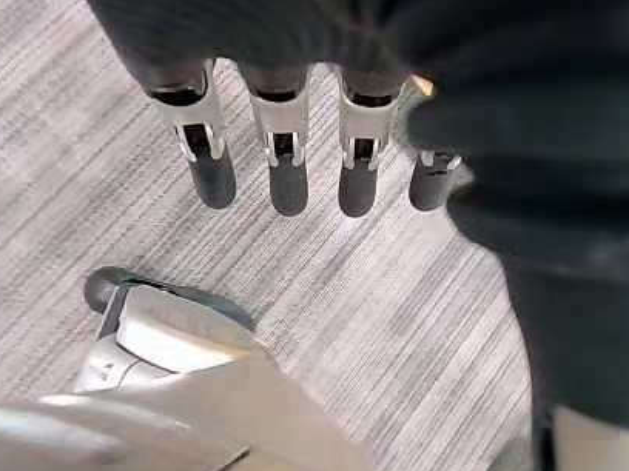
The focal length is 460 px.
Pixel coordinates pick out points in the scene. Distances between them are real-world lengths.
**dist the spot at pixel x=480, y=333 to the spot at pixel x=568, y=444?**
Somewhere around 58.7 cm.

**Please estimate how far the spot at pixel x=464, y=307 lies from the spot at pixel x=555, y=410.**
It's about 57.3 cm.

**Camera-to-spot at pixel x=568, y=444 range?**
Close to 5.9 cm.

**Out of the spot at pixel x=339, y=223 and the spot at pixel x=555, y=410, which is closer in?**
I'd say the spot at pixel x=555, y=410.

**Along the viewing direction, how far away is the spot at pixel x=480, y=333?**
Estimated at 60.5 cm.

